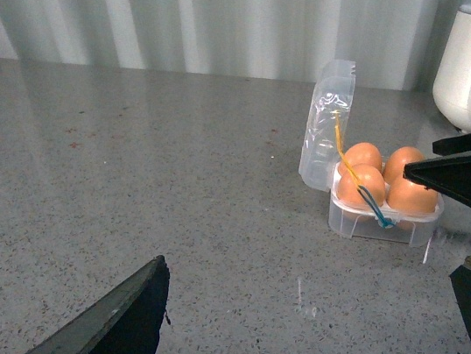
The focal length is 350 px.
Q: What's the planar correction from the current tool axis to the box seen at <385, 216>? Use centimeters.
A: The alignment correction needed for the box seen at <385, 216> in the gripper's own frame is 8.1 cm to the right and 9.3 cm down.
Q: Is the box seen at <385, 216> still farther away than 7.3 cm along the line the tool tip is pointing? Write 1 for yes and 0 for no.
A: 1
